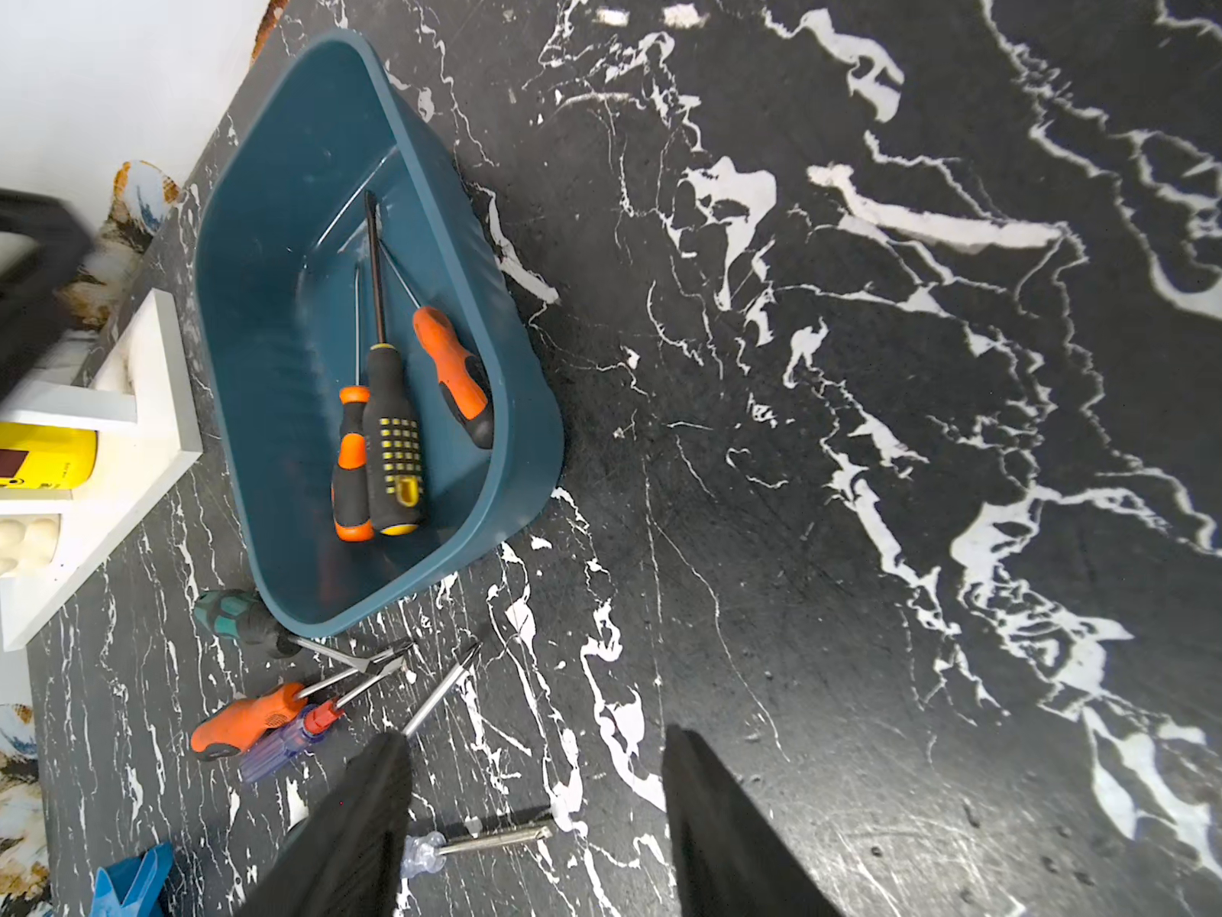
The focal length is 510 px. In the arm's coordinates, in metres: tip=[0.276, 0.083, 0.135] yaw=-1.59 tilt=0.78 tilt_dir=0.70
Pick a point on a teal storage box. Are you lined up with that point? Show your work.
Teal storage box: pixel (337, 138)
Spot straight below the gripper: (713, 635)
Gap right in the picture ~ -0.190 m
Gap up in the picture ~ 0.238 m
Picture right, in the arm's axes = (cos(yaw), sin(yaw)) = (cos(-1.59), sin(-1.59)) = (-0.019, -1.000)
Picture up, in the arm's axes = (-sin(yaw), cos(yaw)) = (1.000, -0.019)
Move = gap right * picture right + gap up * picture up = -0.190 * (-0.019, -1.000) + 0.238 * (1.000, -0.019) = (0.242, 0.185) m
Goal = tip + move = (0.276, 0.083) + (0.242, 0.185) = (0.518, 0.268) m
Distance to move = sqrt(0.242**2 + 0.185**2) = 0.305 m
Lined up (within 0.02 m)? 0.305 >= 0.02, so no
